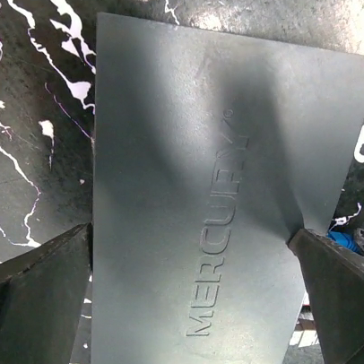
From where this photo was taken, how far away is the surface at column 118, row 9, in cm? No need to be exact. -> 13 cm from the camera.
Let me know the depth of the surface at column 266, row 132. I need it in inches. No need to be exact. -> Looks like 5 in.
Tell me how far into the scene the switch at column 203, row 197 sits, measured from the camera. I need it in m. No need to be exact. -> I'd say 0.14 m.
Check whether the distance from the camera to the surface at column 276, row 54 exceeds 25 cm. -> No.
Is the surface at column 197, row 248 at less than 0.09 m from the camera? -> No.
